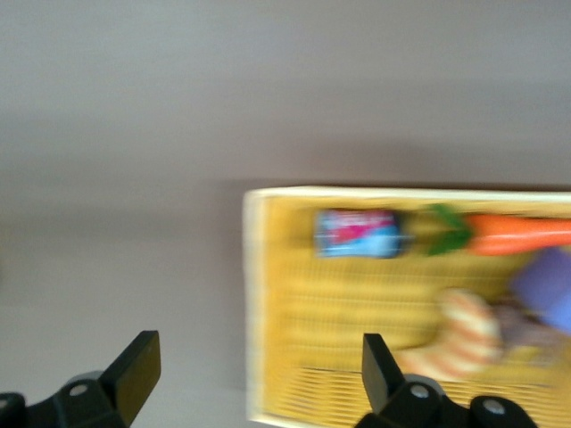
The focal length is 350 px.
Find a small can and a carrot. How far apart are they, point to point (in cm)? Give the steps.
Small can: at (345, 232), depth ~ 31.2 cm
Carrot: at (500, 235), depth ~ 31.8 cm
Offset in the image plane ~ 14.6 cm
Depth offset = 31.8 - 31.2 = 0.6 cm
Straight-line distance = sqrt(offset in the image plane**2 + depth offset**2) = sqrt(14.6**2 + 0.6**2) = 14.6 cm
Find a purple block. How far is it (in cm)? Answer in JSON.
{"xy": [542, 285], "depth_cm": 34.3}
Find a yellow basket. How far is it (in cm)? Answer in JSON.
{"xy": [314, 305], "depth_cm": 39.5}
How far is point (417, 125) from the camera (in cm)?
32.5
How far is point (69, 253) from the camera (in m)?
0.397
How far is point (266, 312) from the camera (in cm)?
33.4
